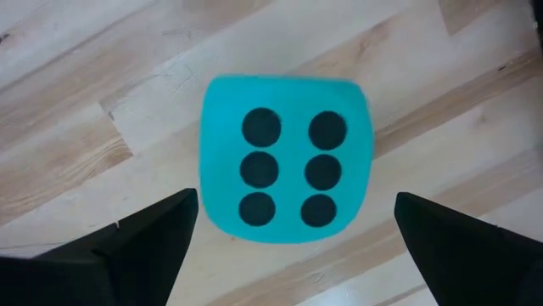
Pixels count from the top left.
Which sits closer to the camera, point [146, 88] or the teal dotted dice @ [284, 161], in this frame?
the teal dotted dice @ [284, 161]

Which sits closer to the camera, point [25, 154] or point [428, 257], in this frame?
point [428, 257]

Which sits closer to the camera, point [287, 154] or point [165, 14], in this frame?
point [287, 154]

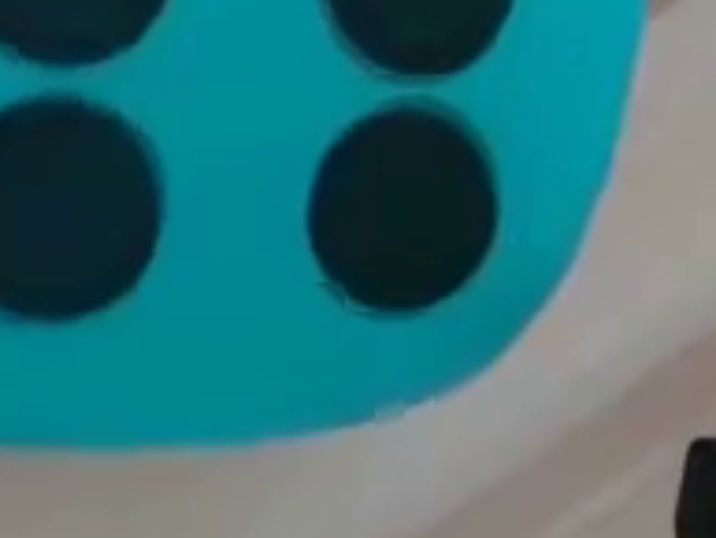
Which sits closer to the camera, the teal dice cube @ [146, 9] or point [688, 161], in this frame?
the teal dice cube @ [146, 9]

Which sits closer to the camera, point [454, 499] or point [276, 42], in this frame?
point [276, 42]

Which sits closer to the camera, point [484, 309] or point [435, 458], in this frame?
point [484, 309]

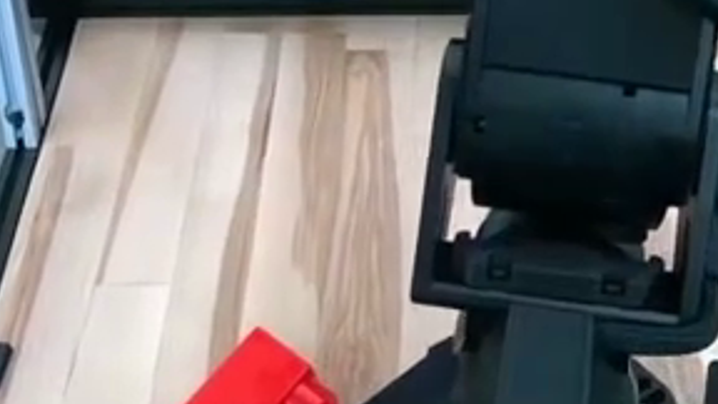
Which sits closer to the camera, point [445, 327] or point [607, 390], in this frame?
point [607, 390]

